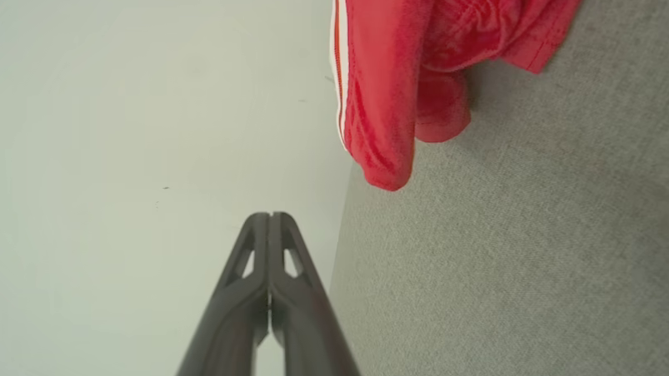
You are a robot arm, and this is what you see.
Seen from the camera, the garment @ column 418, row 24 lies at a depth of 5.8 inches.
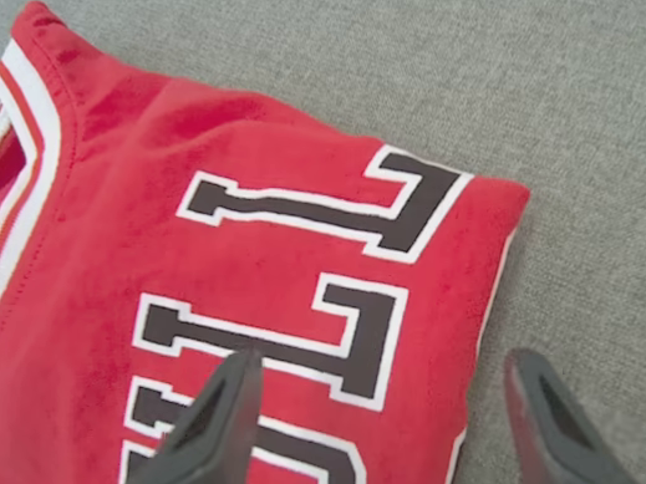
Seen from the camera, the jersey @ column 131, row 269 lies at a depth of 6.1 inches.
